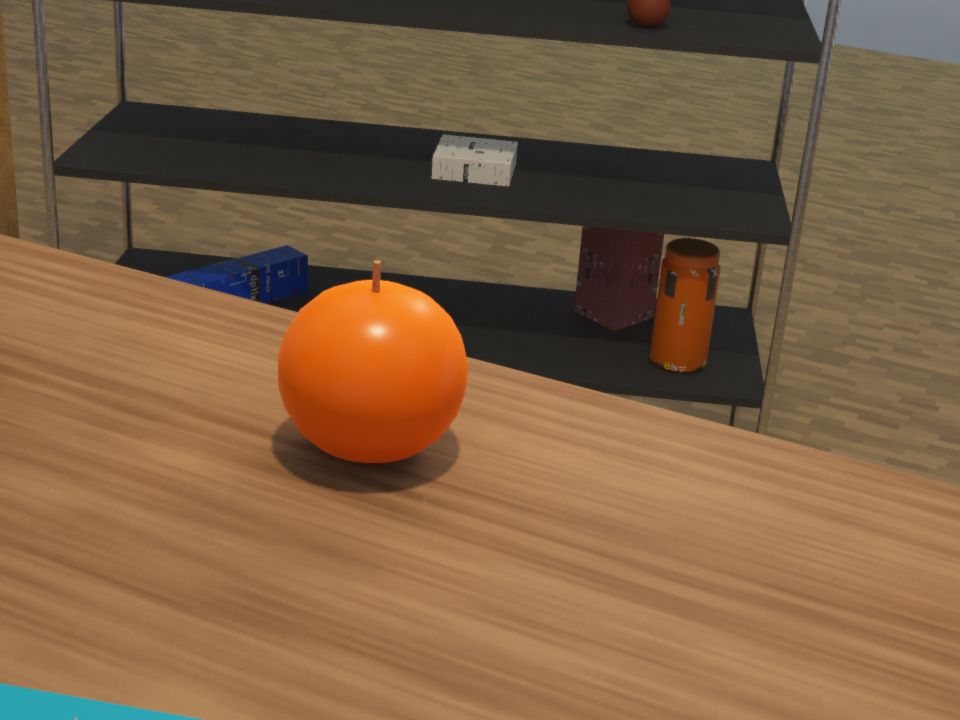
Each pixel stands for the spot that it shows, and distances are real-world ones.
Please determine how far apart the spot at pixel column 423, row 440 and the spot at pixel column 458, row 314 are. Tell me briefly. Estimated: 128 cm.
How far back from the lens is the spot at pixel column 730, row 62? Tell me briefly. Roughly 445 cm.
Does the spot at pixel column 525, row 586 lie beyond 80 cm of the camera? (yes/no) no
